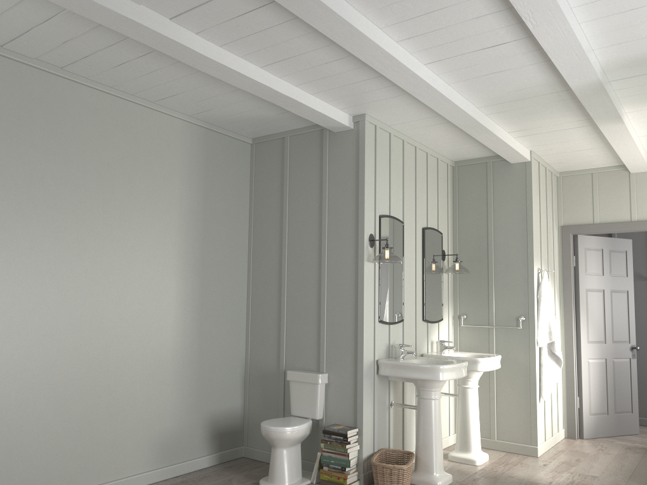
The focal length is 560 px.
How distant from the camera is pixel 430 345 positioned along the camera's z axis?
5.13m

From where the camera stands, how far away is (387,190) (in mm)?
4631

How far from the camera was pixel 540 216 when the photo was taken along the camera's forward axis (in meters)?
5.56

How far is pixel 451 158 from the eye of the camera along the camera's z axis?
568cm

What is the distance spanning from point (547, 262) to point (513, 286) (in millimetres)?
612

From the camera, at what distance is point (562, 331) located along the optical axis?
6.05 meters

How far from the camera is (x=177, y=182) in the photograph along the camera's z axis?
4.29 metres

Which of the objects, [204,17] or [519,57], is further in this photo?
[519,57]

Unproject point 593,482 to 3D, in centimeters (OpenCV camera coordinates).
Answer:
(206, 184, 442)

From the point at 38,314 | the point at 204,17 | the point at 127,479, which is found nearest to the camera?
the point at 204,17

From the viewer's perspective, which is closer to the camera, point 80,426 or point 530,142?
point 80,426

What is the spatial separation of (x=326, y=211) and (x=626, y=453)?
3.64m

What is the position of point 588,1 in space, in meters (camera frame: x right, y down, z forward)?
(1.27, -1.15, 2.80)

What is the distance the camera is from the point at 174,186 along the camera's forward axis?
14.0 ft

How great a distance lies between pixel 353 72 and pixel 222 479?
3.03m

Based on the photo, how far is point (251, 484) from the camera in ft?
13.2

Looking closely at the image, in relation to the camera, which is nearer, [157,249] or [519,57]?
[519,57]

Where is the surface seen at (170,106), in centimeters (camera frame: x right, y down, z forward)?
(-116, -103, 420)

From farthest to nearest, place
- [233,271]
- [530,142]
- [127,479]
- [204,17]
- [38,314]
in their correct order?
[530,142], [233,271], [127,479], [38,314], [204,17]

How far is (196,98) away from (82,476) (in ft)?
8.82

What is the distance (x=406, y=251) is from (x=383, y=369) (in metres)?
1.07

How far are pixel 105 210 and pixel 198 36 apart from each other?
4.54ft

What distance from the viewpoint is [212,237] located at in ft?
15.0
